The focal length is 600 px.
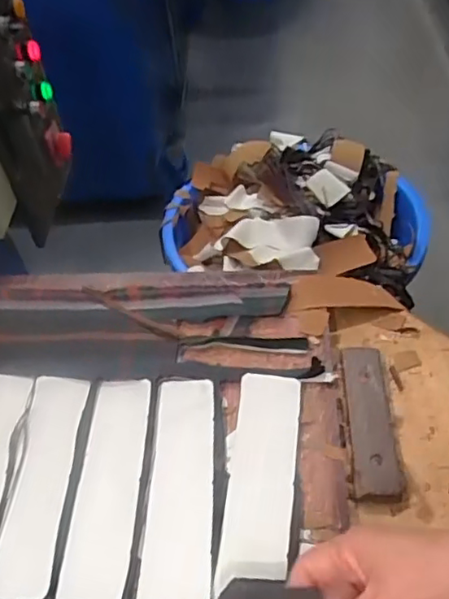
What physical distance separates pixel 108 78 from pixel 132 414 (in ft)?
4.168

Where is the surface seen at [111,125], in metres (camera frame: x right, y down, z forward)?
(-0.325, -0.495, 1.728)

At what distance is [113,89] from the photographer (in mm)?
1637

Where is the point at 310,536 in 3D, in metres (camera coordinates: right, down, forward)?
(0.068, 0.188, 0.468)

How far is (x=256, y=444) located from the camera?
52.2 cm

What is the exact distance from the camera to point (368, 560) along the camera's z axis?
1.248ft

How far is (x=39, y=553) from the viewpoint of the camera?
46.3 cm

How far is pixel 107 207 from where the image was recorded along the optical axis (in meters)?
1.948

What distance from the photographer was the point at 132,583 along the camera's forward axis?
0.447 meters

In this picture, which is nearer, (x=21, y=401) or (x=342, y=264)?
(x=21, y=401)

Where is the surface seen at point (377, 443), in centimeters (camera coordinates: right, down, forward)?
(13.7, 12.9, 53.2)

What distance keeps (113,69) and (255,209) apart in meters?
0.626

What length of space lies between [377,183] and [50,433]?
100.0cm

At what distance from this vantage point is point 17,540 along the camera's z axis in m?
0.473

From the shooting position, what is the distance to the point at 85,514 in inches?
19.10

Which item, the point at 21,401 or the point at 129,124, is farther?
the point at 129,124

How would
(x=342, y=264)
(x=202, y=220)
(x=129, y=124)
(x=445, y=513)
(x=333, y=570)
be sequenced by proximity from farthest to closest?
(x=129, y=124) → (x=202, y=220) → (x=342, y=264) → (x=445, y=513) → (x=333, y=570)

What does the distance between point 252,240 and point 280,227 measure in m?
0.062

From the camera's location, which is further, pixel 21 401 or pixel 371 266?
pixel 371 266

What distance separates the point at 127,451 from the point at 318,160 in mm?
934

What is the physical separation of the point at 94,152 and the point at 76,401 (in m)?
1.317

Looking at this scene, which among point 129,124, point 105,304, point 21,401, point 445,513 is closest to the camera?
point 445,513

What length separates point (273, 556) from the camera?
45.2 centimetres
